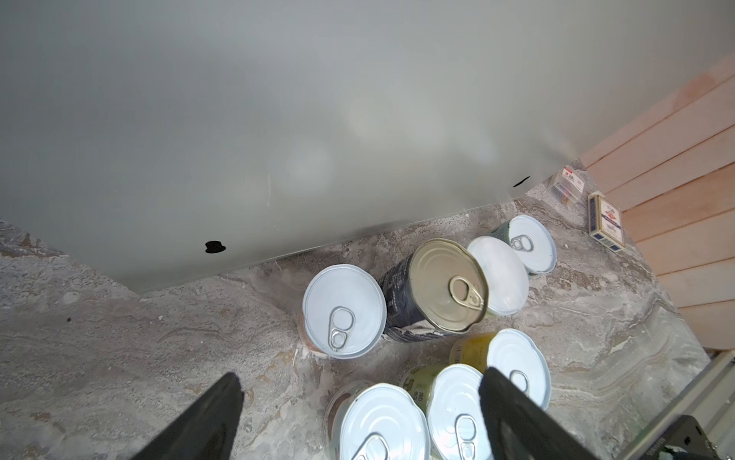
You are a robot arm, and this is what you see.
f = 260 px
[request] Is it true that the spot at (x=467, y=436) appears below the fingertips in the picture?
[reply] Yes.
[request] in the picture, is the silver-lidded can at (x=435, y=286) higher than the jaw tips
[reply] Yes.
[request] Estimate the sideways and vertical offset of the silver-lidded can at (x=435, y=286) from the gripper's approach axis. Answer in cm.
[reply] Right: 6.2 cm; down: 3.9 cm.
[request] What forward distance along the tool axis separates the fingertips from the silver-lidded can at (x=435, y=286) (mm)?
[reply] 107 mm.
